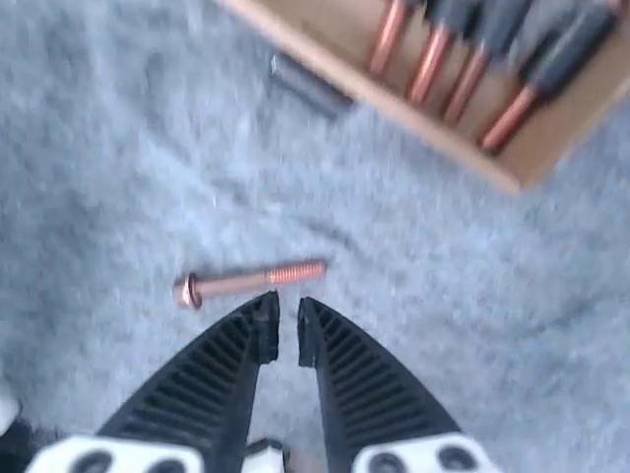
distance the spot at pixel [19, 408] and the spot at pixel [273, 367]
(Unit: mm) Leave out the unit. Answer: 154
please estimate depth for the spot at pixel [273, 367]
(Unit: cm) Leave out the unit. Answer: 24.6
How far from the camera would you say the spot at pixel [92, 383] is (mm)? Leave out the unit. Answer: 252
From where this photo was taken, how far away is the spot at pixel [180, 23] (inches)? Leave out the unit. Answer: 7.2
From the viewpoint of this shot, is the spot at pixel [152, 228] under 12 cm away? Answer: No
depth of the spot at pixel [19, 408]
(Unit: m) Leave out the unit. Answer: 0.260
